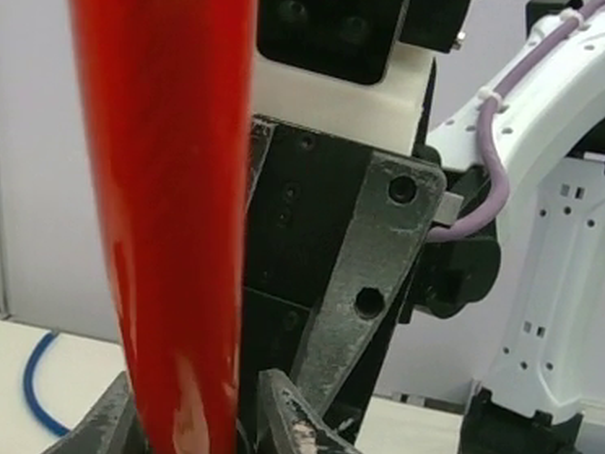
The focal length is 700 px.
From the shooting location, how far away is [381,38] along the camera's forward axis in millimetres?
207

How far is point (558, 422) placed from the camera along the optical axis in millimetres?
548

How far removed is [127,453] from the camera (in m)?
0.098

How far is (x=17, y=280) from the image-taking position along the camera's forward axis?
1.063 metres

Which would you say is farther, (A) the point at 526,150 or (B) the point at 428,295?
(A) the point at 526,150

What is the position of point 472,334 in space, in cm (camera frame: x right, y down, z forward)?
(21.0, 13.7, 90.8)

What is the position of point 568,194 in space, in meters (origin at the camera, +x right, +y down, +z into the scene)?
(0.187, -0.021, 0.532)

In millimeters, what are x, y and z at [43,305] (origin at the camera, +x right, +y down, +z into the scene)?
(-410, 122, 1063)

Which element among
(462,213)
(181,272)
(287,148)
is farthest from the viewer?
(462,213)

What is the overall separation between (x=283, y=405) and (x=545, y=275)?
0.466m

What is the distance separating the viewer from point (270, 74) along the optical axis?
22.2 cm

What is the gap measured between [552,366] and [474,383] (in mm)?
392

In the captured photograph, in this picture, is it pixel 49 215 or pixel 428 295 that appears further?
pixel 49 215

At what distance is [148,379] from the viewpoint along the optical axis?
0.088 metres

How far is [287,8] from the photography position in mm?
207

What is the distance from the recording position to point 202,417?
9.4cm

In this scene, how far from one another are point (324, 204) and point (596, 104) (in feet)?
0.987

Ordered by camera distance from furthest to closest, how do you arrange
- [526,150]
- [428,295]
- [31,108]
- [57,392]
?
[31,108]
[57,392]
[526,150]
[428,295]

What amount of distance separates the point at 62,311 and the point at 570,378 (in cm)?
76.6

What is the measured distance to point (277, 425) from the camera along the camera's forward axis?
10.6 cm

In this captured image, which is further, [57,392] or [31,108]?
[31,108]

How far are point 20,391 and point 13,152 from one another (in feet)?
1.244
